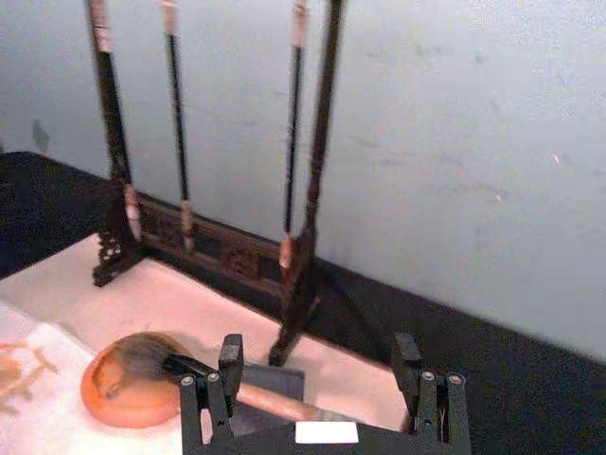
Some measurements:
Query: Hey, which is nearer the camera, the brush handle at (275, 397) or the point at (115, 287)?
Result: the brush handle at (275, 397)
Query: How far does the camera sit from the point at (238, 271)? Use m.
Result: 0.410 metres
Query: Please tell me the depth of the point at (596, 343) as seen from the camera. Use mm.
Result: 407 millimetres
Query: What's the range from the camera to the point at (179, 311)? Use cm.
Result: 43.7 centimetres
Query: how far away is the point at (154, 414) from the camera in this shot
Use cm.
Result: 31.5 centimetres
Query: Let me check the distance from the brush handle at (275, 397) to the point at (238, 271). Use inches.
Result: 6.8 inches
